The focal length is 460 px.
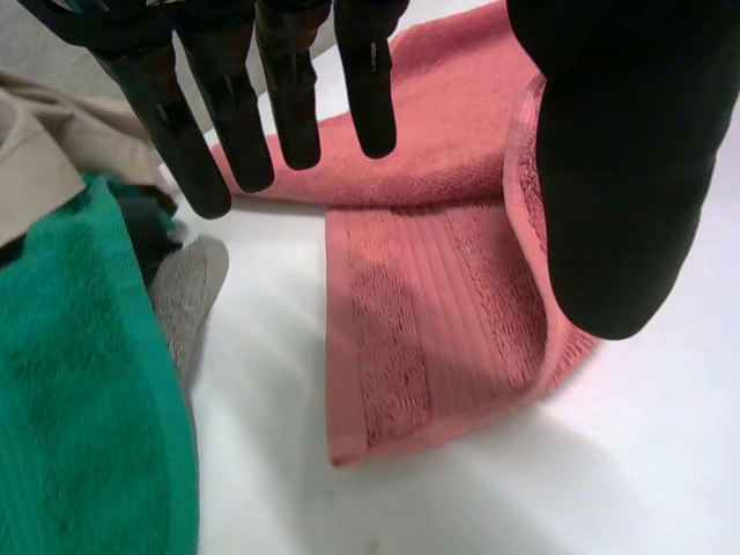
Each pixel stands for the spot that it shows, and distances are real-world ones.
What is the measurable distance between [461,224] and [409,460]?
0.422ft

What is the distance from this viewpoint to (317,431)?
19.0 cm

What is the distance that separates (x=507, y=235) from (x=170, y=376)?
0.583 ft

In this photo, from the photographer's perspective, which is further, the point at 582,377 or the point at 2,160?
the point at 2,160

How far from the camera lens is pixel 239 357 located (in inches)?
9.53

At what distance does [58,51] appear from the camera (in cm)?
51.7

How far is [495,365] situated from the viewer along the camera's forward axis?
0.18 metres

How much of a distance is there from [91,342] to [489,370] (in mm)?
178

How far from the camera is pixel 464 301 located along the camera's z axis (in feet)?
0.68

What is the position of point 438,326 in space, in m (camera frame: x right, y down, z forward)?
(0.030, 0.020, 0.203)

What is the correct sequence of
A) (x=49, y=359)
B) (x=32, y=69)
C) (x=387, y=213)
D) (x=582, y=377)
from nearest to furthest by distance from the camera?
(x=582, y=377), (x=49, y=359), (x=387, y=213), (x=32, y=69)

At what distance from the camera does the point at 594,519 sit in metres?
0.13

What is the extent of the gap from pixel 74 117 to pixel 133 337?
162 mm

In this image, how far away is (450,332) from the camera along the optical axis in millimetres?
198

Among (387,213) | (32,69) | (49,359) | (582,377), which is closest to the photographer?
(582,377)

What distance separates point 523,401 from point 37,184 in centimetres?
25.2

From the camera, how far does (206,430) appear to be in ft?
0.70

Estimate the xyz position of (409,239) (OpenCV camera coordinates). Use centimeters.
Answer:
(2.2, -2.3, 25.4)

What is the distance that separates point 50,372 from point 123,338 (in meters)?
0.03

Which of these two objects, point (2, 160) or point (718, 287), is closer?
point (718, 287)

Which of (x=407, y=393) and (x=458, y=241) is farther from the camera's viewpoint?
(x=458, y=241)

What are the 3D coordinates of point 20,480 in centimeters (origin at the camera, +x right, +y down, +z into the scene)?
(-14.1, 8.0, 18.1)

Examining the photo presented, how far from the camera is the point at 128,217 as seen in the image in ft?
0.88
